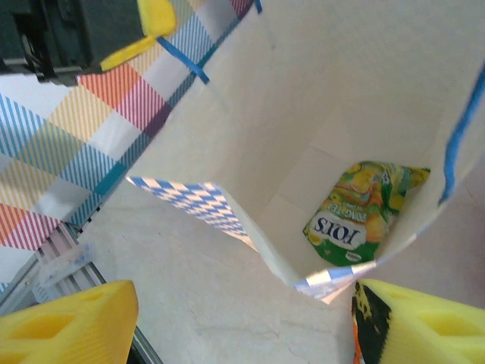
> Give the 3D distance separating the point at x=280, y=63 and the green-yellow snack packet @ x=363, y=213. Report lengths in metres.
0.199
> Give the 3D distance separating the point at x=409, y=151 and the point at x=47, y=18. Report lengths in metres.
0.436
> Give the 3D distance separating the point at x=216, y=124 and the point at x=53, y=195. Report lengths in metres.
0.490
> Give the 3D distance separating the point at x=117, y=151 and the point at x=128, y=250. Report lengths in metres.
0.231
